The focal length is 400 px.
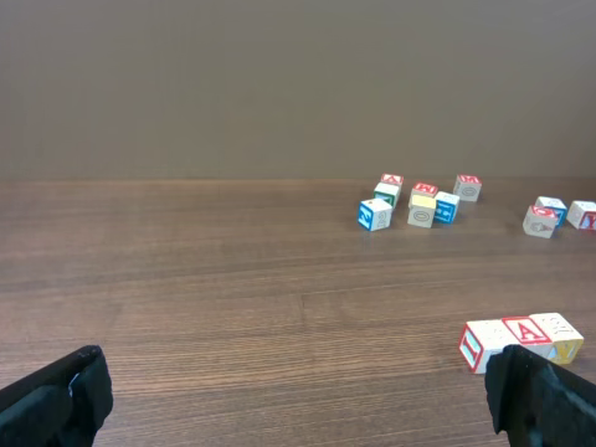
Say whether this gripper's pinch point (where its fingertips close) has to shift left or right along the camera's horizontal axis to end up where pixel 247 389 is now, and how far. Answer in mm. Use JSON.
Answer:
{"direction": "left", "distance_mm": 37}

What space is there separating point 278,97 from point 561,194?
47.4 cm

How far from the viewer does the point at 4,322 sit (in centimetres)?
33.4

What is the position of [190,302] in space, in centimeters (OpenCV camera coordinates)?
(-9.8, 7.2, 36.8)

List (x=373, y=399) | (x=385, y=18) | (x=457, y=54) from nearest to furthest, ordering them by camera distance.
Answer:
(x=373, y=399) < (x=385, y=18) < (x=457, y=54)

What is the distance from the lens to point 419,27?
0.552 meters

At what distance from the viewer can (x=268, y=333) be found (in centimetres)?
33.9

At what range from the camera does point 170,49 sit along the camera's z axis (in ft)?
1.714

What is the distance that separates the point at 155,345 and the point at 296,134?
1.248ft

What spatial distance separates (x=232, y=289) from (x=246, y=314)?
3.7cm

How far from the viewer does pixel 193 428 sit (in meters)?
0.262

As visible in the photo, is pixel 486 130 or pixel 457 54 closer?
pixel 457 54

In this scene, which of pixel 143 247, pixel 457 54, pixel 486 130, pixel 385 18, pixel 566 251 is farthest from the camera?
pixel 486 130

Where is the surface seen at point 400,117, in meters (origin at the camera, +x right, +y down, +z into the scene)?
(0.157, -0.162, 0.613)

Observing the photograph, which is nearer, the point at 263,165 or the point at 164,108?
the point at 164,108

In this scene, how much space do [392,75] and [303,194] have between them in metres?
0.216

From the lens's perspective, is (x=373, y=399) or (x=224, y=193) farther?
(x=224, y=193)

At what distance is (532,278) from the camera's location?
428 millimetres

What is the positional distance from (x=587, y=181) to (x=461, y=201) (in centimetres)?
29.1

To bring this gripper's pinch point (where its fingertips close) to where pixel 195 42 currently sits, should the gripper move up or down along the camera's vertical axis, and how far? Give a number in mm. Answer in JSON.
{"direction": "up", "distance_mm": 268}

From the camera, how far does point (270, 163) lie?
2.031ft

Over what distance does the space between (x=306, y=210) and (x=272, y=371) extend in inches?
10.54

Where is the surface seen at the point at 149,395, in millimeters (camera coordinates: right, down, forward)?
(-104, 120, 282)

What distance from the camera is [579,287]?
419 mm

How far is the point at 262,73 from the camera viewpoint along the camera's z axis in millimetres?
554

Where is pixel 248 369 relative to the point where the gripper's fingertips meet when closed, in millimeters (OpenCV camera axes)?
(-38, 77, 211)

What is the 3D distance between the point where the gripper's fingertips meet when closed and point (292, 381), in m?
0.219
